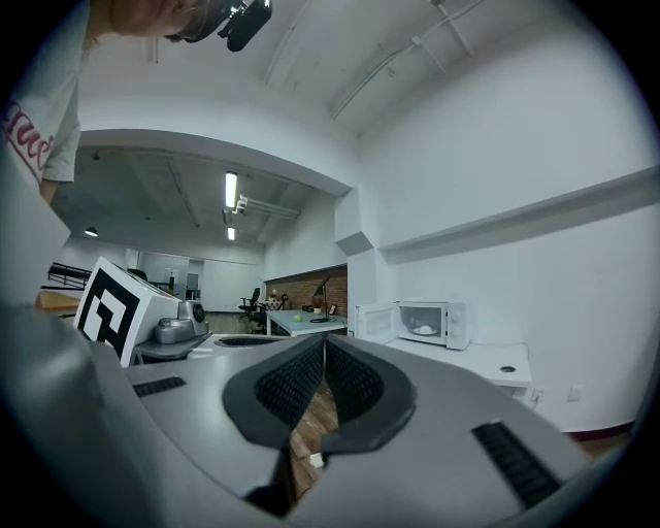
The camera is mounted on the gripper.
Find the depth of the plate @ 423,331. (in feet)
About 2.7 feet from the camera.
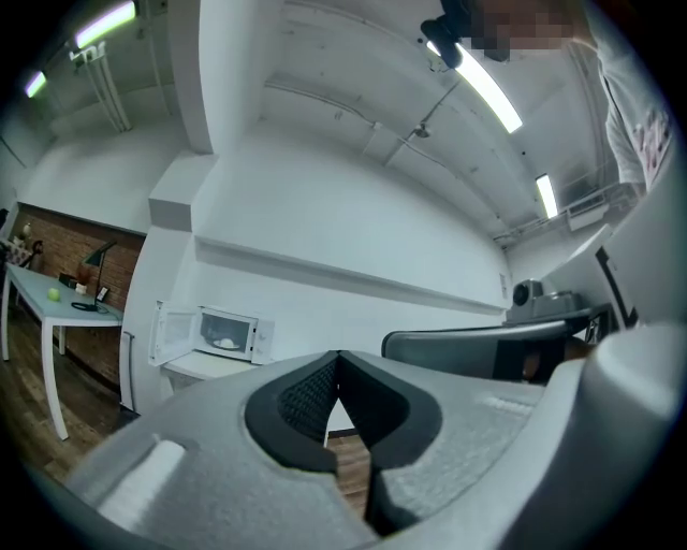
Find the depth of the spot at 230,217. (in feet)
About 3.5 feet from the camera.
